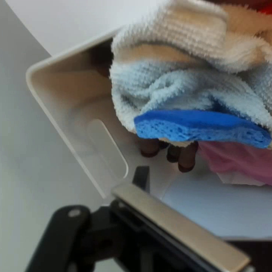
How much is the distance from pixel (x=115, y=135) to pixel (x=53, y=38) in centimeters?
19.6 cm

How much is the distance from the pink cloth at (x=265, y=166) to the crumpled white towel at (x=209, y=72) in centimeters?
18.6 cm

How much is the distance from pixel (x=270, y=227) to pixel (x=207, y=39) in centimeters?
26.5 cm

